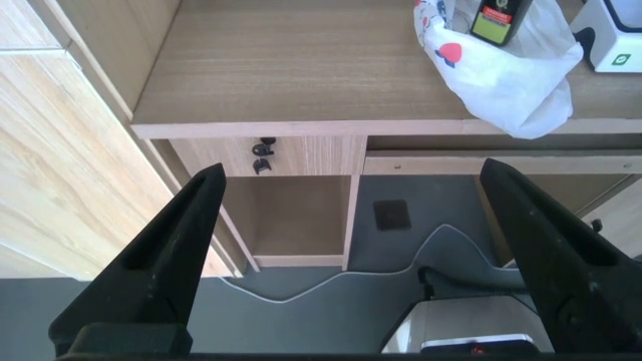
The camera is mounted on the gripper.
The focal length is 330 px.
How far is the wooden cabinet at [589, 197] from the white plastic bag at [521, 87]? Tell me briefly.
I'd say 47.5 centimeters.
